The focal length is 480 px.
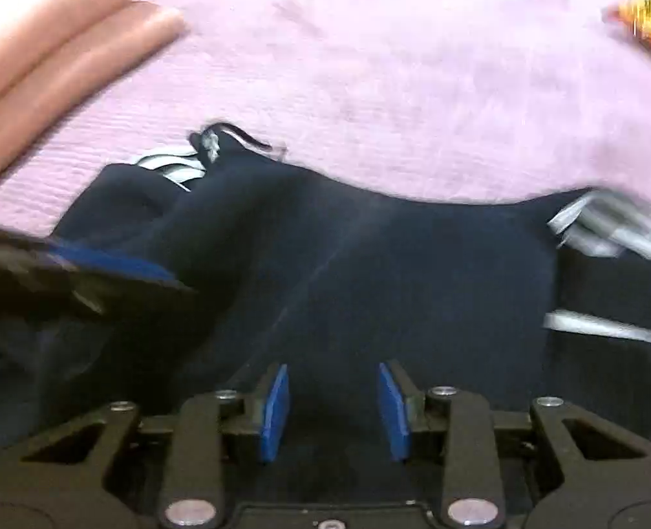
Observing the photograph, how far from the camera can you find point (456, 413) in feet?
0.29

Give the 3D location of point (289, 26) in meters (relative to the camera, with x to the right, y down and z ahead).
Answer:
(-0.052, -0.333, 0.612)

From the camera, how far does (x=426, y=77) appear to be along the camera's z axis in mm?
477

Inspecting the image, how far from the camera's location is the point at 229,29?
2.080 ft

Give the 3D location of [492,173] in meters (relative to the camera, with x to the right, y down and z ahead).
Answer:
(0.135, -0.073, 0.366)

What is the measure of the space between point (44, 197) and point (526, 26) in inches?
24.78

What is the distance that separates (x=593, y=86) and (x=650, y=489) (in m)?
0.52

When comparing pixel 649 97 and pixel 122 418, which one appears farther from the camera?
pixel 649 97

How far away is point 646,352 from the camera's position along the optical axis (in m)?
0.20

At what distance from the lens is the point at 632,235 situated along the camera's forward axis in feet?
0.79

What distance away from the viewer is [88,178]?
16.93 inches

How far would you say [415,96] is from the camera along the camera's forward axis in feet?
1.49

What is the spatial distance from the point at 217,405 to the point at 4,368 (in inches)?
10.63

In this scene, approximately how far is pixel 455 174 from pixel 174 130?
0.28 metres

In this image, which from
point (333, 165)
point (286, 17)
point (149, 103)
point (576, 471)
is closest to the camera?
point (576, 471)

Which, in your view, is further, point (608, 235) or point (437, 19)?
point (437, 19)

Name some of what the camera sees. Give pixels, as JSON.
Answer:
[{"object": "dark navy garment", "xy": [361, 270]}]

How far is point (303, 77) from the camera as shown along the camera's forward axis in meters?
0.50
